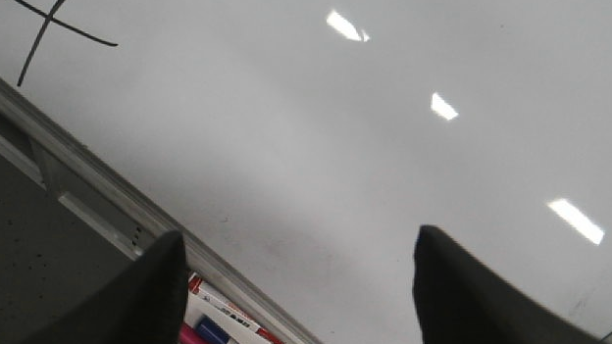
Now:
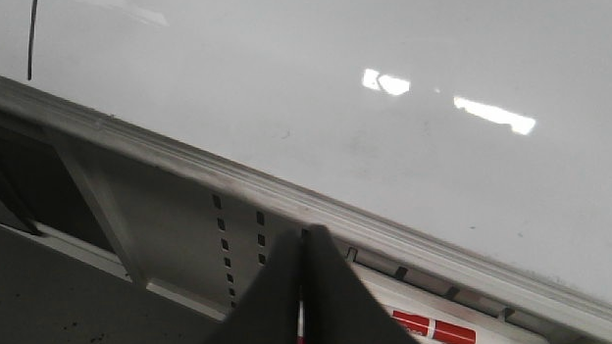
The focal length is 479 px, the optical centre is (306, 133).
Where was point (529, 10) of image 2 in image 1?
[426, 215]
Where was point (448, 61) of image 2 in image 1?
[361, 222]
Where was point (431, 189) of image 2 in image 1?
[314, 297]
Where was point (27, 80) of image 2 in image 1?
[16, 86]
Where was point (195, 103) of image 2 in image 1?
[160, 167]
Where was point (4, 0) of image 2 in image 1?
[14, 12]
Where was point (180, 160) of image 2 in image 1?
[133, 204]
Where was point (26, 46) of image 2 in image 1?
[24, 59]
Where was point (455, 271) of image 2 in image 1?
out of view
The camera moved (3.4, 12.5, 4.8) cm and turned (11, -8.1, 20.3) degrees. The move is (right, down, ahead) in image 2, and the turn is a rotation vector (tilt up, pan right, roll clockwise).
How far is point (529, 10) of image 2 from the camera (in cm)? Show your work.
Match in image 1: (426, 215)
Lens distortion: small
Without the rotation = (426, 215) rotated by (-11, 8.1, -20.3) degrees = (548, 254)
Shift in y = 254 − 10 = 244 px
Pixels from centre = 254 − 133 = 121 px
Depth = (focal length × move down − pixels from centre × move ahead) / shift = (479 × 12.5 − 121 × 4.8) / 244 = (5987.5 − 580.8) / 244 = 5406.7 / 244 = 22.2 cm
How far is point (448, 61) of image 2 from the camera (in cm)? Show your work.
Match in image 1: (361, 222)
Lens distortion: small
Without the rotation = (361, 222) rotated by (-11, 8.1, -20.3) degrees = (482, 285)
Shift in y = 285 − 61 = 224 px
Pixels from centre = 285 − 133 = 152 px
Depth = (focal length × move down − pixels from centre × move ahead) / shift = (479 × 12.5 − 152 × 4.8) / 224 = (5987.5 − 729.6) / 224 = 5257.9 / 224 = 23.5 cm
